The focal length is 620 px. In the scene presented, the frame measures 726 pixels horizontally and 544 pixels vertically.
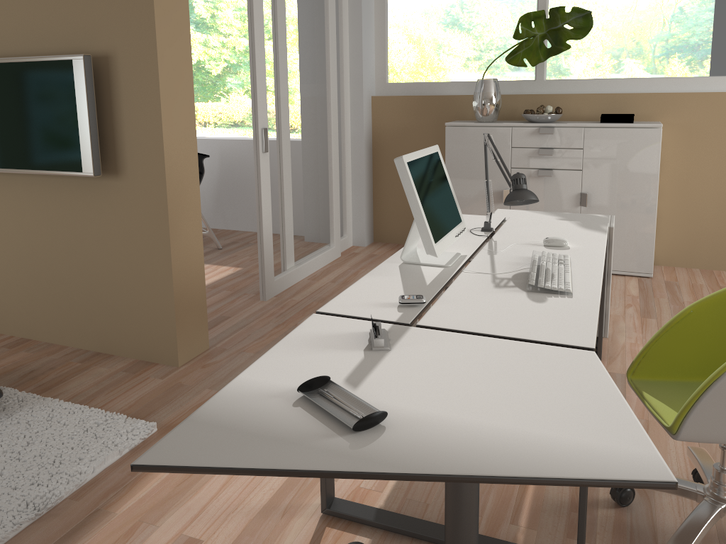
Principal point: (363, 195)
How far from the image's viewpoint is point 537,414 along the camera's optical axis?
4.21ft

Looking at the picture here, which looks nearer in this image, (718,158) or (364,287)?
(364,287)

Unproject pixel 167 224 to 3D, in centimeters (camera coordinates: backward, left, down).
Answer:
(-301, 94, 14)

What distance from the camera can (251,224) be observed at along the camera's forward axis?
20.1 feet

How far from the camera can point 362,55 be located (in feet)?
17.0

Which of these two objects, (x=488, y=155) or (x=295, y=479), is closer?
(x=295, y=479)

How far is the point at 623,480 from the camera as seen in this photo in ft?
3.49

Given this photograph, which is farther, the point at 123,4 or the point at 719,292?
the point at 123,4

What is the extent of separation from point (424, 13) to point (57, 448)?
13.6 ft

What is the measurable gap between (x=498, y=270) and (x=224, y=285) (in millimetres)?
2635

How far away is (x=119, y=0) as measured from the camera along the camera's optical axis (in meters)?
2.90

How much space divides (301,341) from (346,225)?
3.71m

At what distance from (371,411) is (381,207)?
14.1ft

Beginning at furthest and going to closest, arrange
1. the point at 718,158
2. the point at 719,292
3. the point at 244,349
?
the point at 718,158 → the point at 244,349 → the point at 719,292

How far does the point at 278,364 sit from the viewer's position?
154 centimetres

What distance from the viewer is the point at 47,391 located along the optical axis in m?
2.89

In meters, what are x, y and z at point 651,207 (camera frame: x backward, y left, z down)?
(-4.36, -2.02, 0.09)

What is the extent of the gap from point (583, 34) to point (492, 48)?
0.82 metres

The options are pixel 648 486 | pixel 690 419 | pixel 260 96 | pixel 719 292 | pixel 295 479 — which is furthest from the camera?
pixel 260 96

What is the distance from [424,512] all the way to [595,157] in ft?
10.2

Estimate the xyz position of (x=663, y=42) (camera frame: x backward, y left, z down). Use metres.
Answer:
(-4.60, -2.21, -1.13)

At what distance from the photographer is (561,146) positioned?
453 cm

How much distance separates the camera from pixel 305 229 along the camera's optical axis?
15.1 ft
